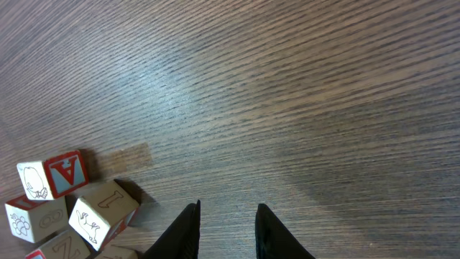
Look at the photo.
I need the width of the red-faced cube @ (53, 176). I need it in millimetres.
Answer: 28mm
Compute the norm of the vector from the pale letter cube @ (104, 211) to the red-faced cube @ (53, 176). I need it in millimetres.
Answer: 48mm
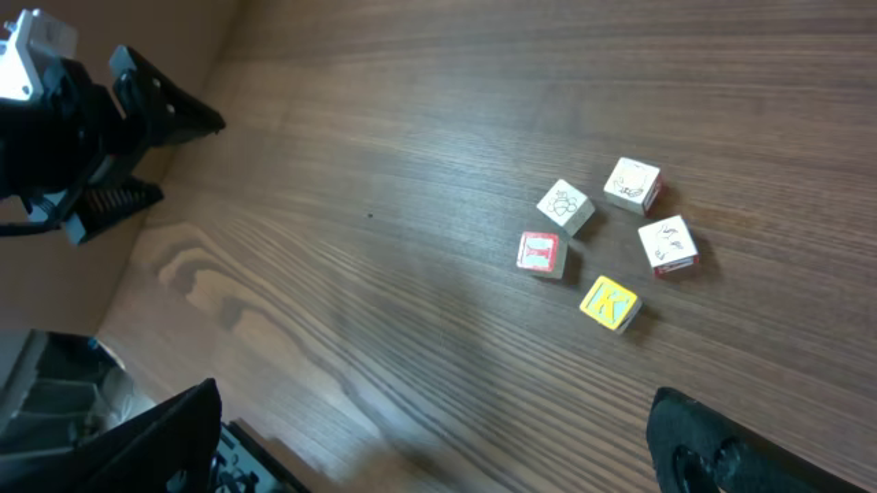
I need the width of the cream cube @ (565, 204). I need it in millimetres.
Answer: 36mm
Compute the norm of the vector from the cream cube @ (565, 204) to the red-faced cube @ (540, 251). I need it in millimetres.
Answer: 41mm
